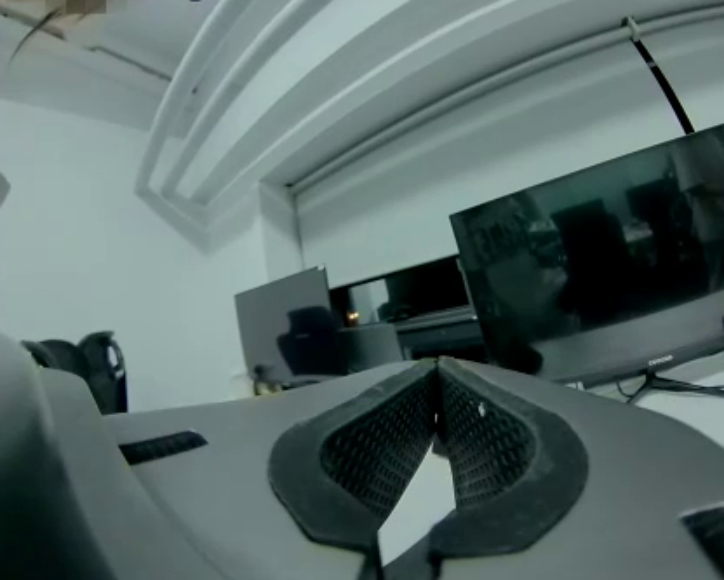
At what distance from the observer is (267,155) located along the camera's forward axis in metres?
1.235

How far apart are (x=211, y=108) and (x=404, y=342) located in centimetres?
135.2

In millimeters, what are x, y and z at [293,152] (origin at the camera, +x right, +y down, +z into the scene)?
(-336, -598, 1100)

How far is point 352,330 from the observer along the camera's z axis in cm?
83.2

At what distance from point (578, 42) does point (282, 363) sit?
4.937ft

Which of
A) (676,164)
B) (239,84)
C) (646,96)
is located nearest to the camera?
(676,164)

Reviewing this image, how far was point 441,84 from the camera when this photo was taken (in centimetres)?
71.9

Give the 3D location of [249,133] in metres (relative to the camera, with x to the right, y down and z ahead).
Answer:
(-0.606, -0.746, 1.183)

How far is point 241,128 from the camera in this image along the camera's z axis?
3.789 ft

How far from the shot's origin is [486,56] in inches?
22.66

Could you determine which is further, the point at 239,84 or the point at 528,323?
the point at 239,84

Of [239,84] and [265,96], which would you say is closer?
[239,84]

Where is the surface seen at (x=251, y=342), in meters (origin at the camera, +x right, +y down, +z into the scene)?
(-0.440, 0.212, 1.076)

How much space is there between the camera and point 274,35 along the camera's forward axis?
0.667m

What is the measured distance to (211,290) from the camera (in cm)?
176.8

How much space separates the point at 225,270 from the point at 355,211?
3.103 feet

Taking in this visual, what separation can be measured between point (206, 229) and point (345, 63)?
1.503 metres

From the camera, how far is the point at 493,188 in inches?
29.50

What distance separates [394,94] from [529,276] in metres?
0.812

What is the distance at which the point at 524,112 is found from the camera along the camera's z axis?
2.055 feet

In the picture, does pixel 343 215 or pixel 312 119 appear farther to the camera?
pixel 343 215

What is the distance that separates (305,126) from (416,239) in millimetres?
703

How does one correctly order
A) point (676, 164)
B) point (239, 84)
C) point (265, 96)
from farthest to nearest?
point (265, 96)
point (239, 84)
point (676, 164)
